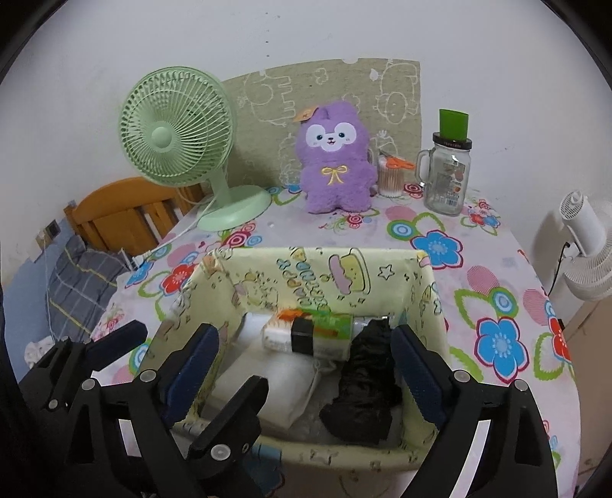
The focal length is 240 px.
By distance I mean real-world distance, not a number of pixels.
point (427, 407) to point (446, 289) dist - 22.5 centimeters
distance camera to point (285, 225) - 40.9 centimeters
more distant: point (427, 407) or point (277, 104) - point (277, 104)
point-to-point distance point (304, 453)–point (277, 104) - 54.0 centimeters
